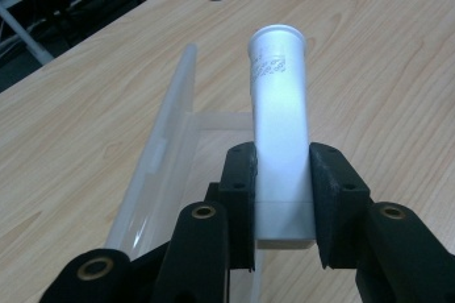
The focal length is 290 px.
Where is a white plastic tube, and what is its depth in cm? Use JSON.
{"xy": [284, 224], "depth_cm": 9.1}
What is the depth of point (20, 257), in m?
0.213
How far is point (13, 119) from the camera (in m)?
0.301
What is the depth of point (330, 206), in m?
0.079
